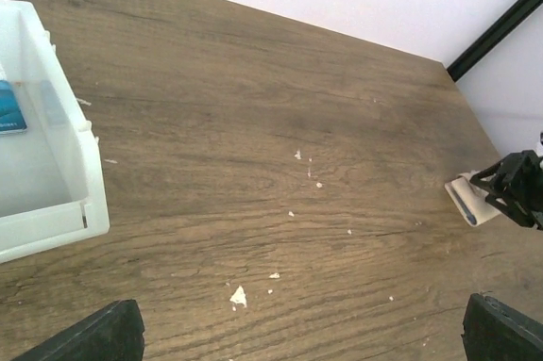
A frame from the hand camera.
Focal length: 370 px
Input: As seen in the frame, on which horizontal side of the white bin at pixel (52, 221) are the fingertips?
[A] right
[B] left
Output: [A]
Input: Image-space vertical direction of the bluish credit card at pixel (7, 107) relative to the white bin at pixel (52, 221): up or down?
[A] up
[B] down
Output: [A]
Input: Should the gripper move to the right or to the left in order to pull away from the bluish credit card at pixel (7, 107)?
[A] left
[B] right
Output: [B]
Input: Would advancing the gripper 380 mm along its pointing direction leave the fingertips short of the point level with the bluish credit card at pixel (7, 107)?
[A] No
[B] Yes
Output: [A]
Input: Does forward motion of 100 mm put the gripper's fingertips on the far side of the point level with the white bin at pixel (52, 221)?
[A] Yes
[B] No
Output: [B]
